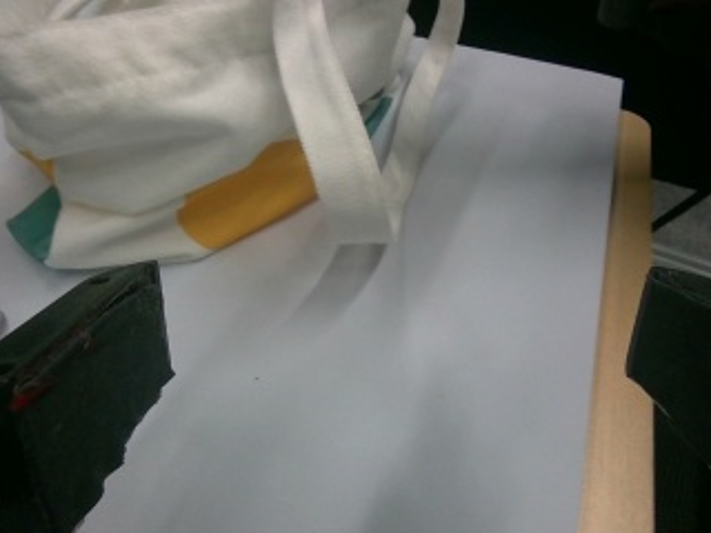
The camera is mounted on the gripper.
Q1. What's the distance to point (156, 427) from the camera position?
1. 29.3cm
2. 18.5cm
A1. 2

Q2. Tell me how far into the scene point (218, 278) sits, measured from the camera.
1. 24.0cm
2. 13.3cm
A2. 1

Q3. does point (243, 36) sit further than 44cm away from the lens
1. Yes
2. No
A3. 2

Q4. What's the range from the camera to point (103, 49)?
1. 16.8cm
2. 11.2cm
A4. 1

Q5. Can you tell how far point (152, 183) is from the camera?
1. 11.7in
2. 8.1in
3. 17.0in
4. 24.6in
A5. 2

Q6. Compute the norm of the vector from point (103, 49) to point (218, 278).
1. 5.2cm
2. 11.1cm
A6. 2

